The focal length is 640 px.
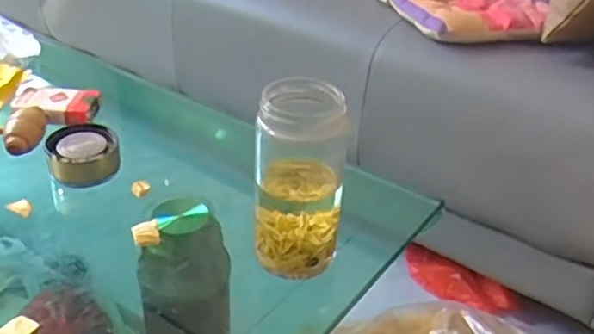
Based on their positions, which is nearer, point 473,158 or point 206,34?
point 473,158

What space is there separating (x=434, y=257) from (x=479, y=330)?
8.20 inches

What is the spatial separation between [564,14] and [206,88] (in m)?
0.627

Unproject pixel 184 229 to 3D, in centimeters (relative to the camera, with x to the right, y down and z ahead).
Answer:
(-10.2, 5.7, 57.8)

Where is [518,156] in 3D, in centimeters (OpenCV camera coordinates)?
(30.7, -1.5, 87.9)

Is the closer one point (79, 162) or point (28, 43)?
point (79, 162)

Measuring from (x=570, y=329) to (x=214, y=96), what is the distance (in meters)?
0.728

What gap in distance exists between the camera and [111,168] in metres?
0.619

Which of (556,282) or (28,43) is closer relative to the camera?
(28,43)

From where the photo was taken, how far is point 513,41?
87.5 cm

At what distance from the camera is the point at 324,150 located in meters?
0.511

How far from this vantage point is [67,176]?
1.965ft

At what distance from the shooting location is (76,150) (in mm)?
610

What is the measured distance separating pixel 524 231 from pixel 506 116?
0.178 metres

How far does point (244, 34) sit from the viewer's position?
3.505 feet

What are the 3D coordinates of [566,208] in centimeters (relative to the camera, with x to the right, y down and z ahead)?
(37.1, 5.7, 87.5)

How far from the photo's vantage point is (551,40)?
0.865 meters

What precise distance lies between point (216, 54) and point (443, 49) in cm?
42.7

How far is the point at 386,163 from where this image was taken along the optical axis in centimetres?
98.9

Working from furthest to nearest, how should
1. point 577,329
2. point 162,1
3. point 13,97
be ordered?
point 162,1 → point 577,329 → point 13,97

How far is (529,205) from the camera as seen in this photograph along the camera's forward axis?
0.902 meters

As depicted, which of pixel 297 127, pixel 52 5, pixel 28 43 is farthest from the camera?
pixel 52 5

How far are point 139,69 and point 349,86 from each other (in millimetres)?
492
